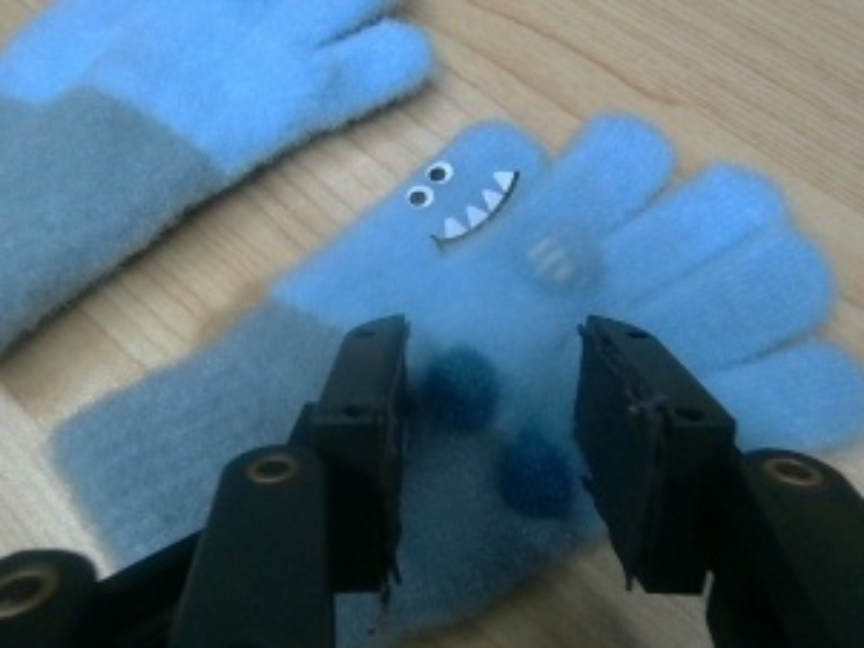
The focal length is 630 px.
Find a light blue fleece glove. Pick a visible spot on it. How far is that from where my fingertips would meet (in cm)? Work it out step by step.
Where the fingertips would meet: pixel (481, 379), depth ≈ 11.2 cm
Light blue fleece glove: pixel (512, 245), depth ≈ 10.7 cm
Forward = object depth − fingertip depth = 10.7 − 11.2 = -0.5 cm
Right of the fingertips ≈ 0.5 cm
Down from the fingertips ≈ -2.3 cm
Total distance = √(forward² + right² + down²) = √((-0.5)² + 0.5² + (-2.3)²) = 2.4 cm
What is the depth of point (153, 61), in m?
0.13
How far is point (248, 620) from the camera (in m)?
0.05
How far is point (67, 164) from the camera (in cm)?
12.1
